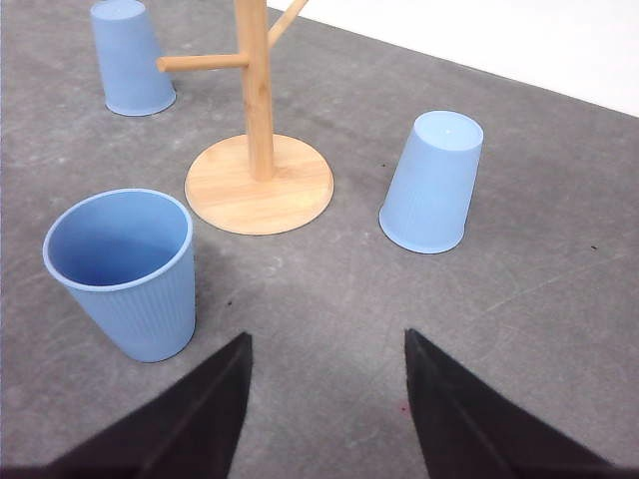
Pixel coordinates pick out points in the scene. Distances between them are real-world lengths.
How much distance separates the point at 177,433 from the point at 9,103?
625 mm

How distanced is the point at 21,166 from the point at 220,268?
10.15 inches

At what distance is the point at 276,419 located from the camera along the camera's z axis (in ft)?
1.014

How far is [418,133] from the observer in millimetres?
363

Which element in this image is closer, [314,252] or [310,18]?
[314,252]

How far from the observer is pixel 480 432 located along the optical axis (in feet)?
0.252

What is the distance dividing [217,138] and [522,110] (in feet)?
1.304

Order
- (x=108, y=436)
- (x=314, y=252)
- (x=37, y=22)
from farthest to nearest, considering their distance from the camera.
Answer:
(x=37, y=22) → (x=314, y=252) → (x=108, y=436)

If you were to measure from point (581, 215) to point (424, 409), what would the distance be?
17.30 inches

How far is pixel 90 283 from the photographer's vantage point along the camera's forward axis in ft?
1.013

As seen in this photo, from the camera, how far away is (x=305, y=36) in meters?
0.719

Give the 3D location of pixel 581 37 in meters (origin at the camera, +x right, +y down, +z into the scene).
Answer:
(0.330, -0.261, 0.590)

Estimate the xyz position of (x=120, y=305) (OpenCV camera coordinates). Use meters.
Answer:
(-0.120, 0.039, 0.263)

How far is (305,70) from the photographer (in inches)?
25.36

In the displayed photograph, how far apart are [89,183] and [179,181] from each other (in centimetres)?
8.8

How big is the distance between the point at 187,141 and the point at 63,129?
14.2cm

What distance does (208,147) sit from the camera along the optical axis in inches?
20.11

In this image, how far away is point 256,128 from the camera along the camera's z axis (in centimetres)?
40.3

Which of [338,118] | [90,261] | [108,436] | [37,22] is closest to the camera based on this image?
[108,436]

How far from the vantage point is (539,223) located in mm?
456

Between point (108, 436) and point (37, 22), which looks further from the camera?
point (37, 22)

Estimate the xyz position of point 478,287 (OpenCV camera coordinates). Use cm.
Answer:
(13.2, 4.4, 39.6)

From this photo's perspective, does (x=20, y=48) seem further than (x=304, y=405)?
Yes
